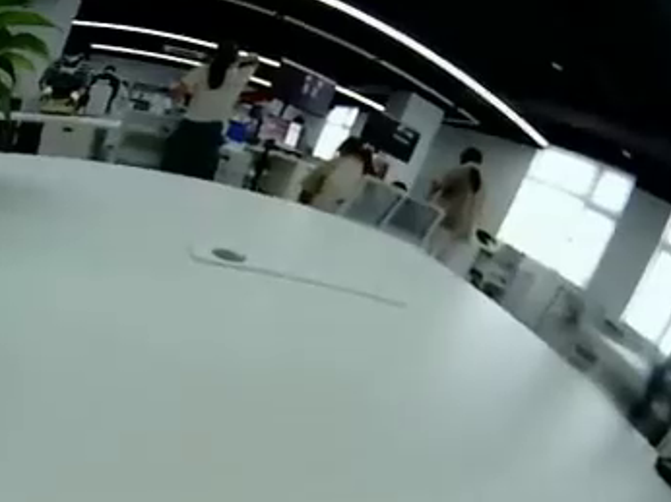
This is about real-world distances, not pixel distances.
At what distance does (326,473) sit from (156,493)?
91 millimetres

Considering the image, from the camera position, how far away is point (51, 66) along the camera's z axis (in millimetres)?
3014

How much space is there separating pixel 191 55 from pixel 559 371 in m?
6.531

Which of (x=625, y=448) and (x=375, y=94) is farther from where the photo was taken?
(x=375, y=94)

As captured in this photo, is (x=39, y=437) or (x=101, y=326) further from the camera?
(x=101, y=326)

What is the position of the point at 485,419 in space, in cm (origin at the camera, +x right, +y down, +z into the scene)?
(13.8, 14.1, 32.8)

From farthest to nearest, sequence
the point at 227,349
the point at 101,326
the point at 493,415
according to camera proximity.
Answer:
the point at 493,415 > the point at 227,349 > the point at 101,326

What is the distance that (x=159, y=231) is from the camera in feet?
1.534

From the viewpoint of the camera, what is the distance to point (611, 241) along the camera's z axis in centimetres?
413.7

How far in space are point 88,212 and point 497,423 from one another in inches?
20.56

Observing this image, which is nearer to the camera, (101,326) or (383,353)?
(101,326)

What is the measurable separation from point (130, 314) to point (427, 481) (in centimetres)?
23.0

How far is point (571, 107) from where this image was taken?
3971 mm

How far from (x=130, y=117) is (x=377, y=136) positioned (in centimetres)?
203.4

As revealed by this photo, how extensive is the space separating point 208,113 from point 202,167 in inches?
14.24

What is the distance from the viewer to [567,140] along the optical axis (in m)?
4.794

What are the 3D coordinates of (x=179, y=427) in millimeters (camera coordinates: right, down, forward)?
(-78, 85, 181)

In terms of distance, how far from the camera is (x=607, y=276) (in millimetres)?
4075

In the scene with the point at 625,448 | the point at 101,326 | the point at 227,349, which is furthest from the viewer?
the point at 625,448

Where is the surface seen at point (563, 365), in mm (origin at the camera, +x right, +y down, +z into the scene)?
(454, 190, 702)

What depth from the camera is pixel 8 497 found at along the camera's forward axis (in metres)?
0.099

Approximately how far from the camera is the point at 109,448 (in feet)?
0.484

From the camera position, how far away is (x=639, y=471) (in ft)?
1.258
